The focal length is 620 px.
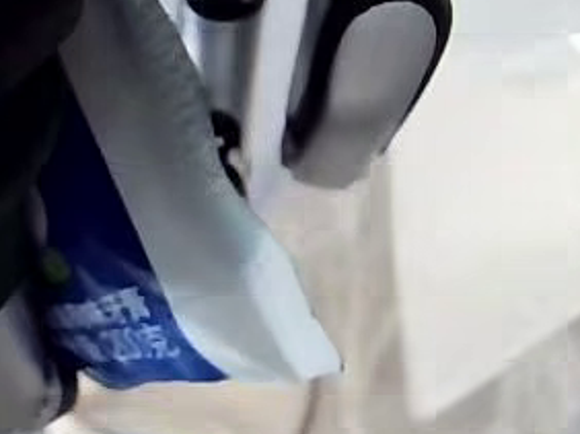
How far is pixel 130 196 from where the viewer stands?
86mm

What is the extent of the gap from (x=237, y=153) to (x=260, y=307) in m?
0.04

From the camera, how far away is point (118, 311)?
0.09m

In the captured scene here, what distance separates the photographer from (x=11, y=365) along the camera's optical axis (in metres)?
0.08

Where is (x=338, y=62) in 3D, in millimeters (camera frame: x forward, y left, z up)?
(107, -8, 26)

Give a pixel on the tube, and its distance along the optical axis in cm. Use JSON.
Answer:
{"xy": [112, 288], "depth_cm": 9.2}

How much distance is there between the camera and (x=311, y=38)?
107 millimetres

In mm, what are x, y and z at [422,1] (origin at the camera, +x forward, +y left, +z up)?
(102, -20, 34)

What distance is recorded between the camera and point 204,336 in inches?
3.83

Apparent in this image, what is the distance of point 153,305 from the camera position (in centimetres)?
9.4

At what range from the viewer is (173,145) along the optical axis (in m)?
0.09

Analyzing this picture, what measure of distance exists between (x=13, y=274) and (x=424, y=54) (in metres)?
0.08

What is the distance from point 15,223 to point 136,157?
22 mm

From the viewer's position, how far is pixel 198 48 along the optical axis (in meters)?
0.12
